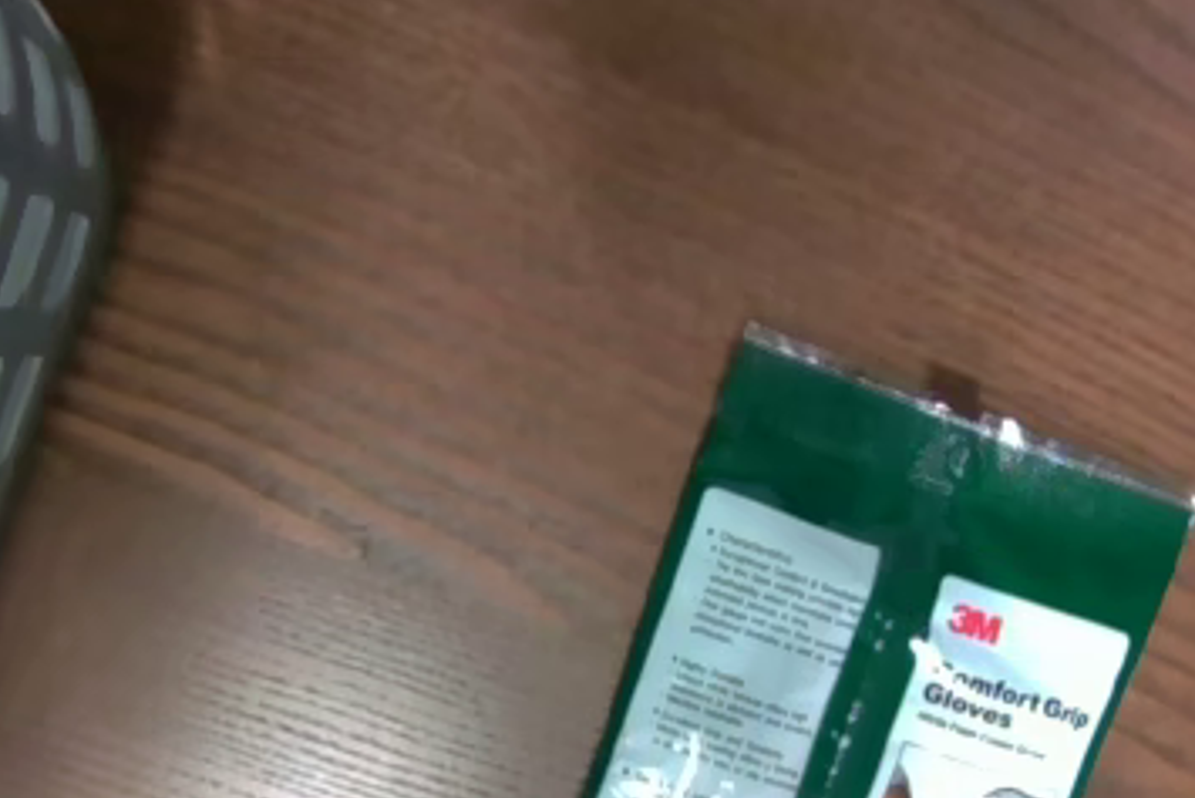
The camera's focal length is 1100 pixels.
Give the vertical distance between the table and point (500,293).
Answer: Its height is 0.0 in.
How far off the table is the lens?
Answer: It's 11.7 in up.
